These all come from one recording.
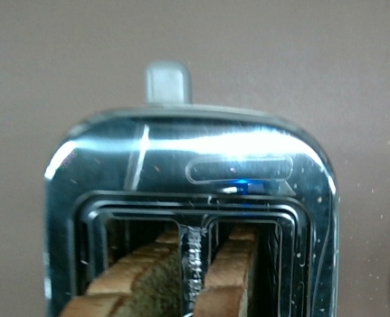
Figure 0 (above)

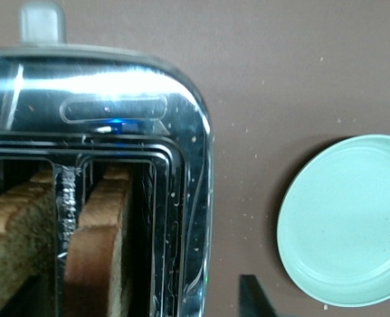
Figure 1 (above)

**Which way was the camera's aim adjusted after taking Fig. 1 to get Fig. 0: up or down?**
up

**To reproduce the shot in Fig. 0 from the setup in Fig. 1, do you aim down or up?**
up

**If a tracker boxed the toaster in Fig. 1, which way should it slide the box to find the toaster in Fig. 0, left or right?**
right

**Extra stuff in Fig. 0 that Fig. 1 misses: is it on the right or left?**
left

